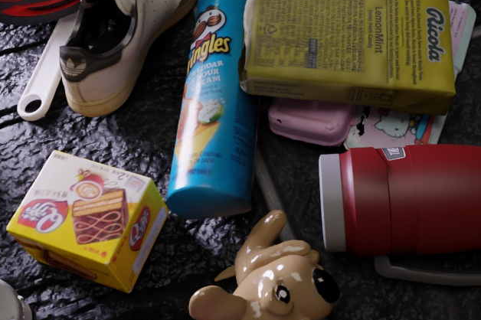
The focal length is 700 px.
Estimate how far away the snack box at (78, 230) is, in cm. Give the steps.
Edge pixels: (25, 195), (155, 242)
True size ≈ 11.9 cm
Apparent size = √((155 - 25)² + (242 - 195)²) = 138 px
Distance from the camera = focal length × true size / apparent size = 700 × 11.9 / 138 = 60.4 cm
